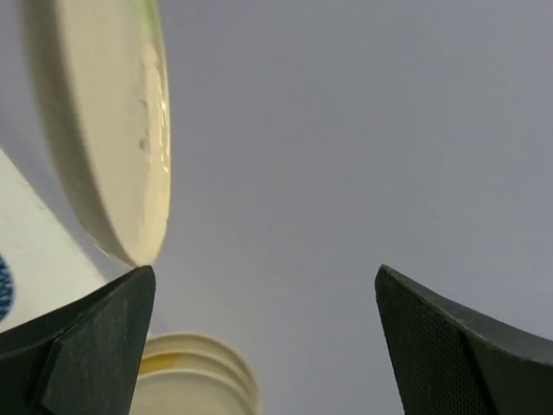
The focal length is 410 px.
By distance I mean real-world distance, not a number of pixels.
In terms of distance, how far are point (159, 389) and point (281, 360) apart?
425 mm

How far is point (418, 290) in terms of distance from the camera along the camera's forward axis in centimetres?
11.5

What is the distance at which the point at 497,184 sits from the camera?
69.6 centimetres

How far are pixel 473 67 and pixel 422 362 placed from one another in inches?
25.48

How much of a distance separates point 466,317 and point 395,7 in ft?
2.042

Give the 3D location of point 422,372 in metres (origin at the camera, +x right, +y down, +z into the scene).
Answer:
(0.037, 0.042, 0.103)

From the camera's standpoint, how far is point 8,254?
51.4 cm

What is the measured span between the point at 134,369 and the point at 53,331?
1.90 inches

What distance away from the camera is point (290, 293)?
73.3cm

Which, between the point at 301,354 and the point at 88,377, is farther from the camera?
the point at 301,354

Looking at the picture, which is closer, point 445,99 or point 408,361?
point 408,361

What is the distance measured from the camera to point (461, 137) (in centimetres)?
67.0

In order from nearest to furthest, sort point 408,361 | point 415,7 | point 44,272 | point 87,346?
point 87,346 → point 408,361 → point 44,272 → point 415,7

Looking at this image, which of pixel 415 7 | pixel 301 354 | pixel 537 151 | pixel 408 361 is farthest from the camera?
pixel 301 354

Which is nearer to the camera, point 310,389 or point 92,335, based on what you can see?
point 92,335

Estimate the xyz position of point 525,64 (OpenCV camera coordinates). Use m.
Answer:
(0.382, -0.220, 0.639)

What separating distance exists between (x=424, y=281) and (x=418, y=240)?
81 millimetres

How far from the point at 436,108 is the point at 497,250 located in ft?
0.919

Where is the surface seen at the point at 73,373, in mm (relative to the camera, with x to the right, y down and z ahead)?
(-44, 36, 87)

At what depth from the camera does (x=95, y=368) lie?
97 mm

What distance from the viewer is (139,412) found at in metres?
0.371

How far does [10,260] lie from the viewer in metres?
0.512

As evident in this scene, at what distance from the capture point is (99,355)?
10.0 centimetres
